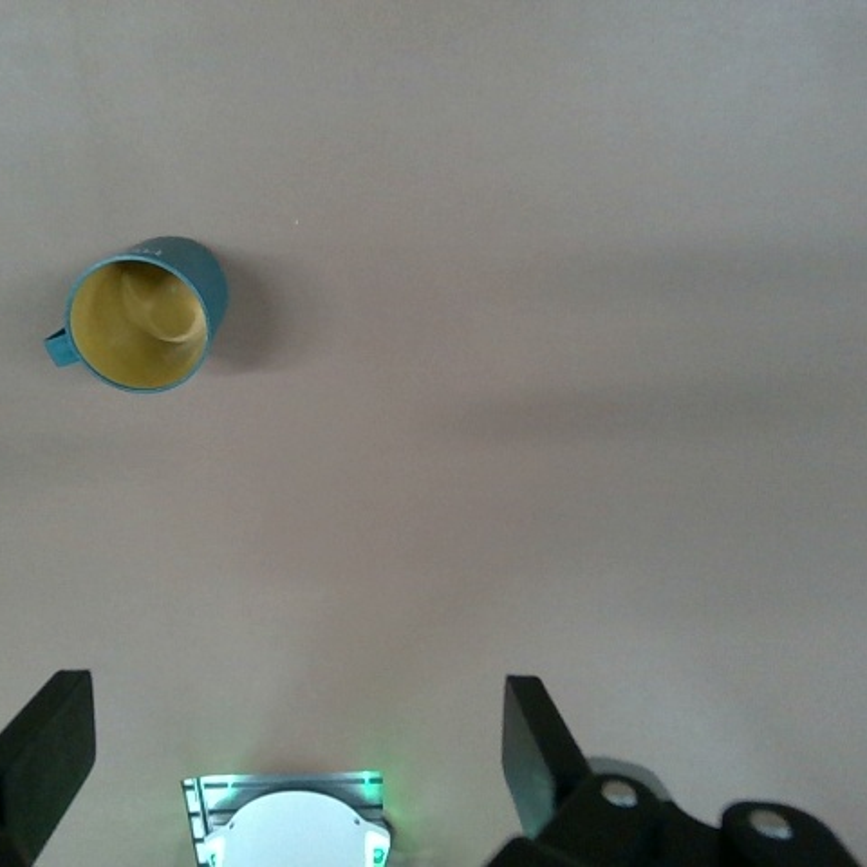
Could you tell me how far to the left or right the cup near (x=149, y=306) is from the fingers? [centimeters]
Left 12.7 centimeters
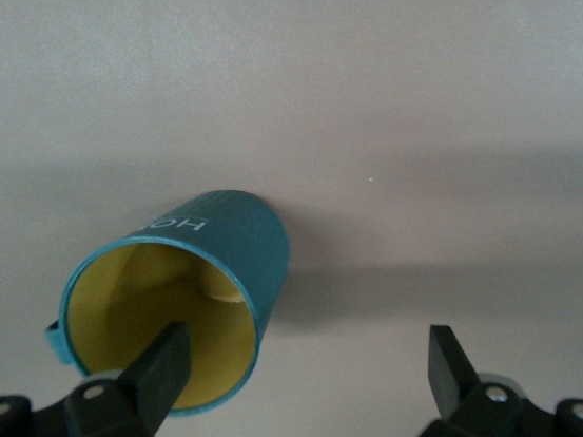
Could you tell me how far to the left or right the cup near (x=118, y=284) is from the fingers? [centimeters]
Left 9.9 centimeters
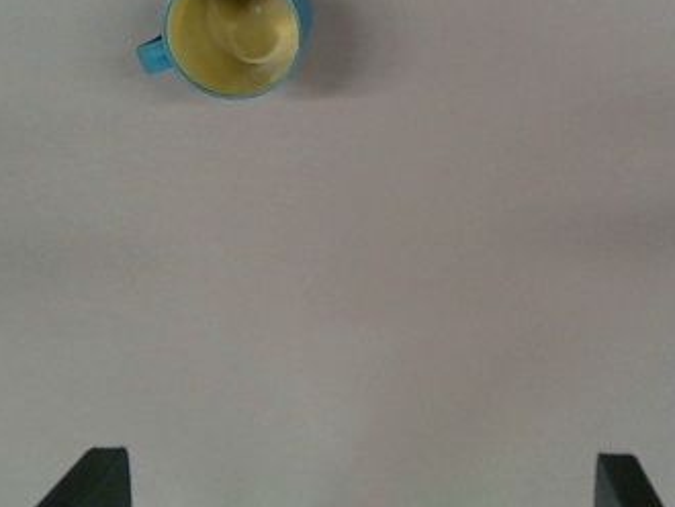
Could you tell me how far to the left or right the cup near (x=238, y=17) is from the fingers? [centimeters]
Left 11.5 centimeters
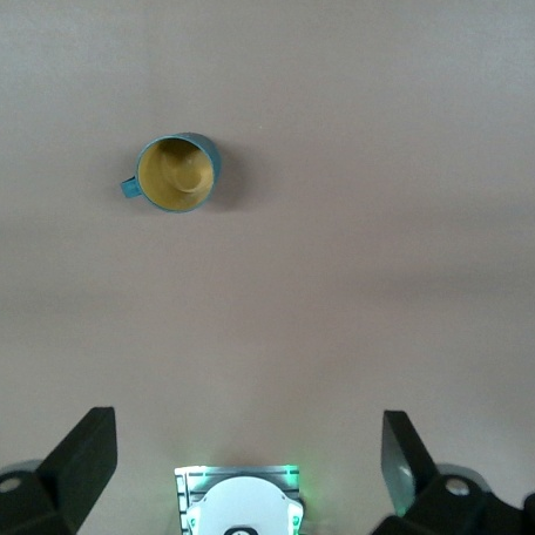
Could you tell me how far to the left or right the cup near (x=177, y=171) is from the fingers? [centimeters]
Left 11.6 centimeters
